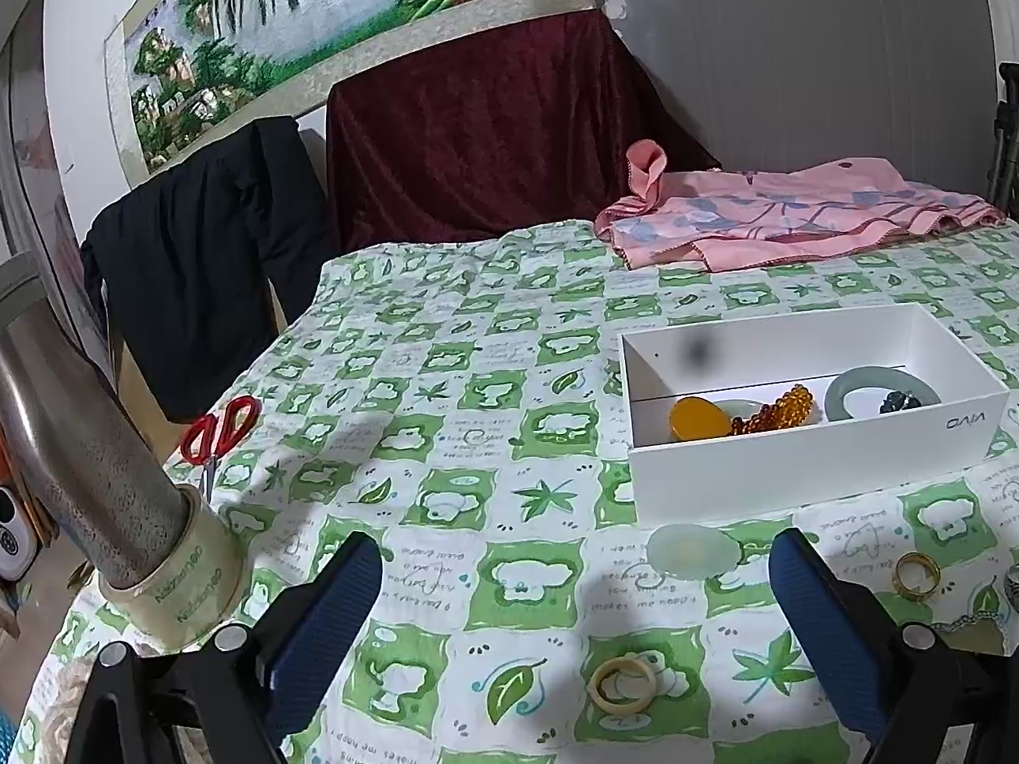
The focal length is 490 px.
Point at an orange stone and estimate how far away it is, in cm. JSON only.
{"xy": [700, 417], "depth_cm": 22.9}
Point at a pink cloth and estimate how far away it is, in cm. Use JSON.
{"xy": [788, 214], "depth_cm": 46.6}
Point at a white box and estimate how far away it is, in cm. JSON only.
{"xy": [803, 471], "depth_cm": 18.4}
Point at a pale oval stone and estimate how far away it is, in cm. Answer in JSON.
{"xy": [686, 552], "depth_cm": 18.8}
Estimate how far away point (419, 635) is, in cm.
17.3
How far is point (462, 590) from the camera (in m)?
0.190
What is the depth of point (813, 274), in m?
0.379
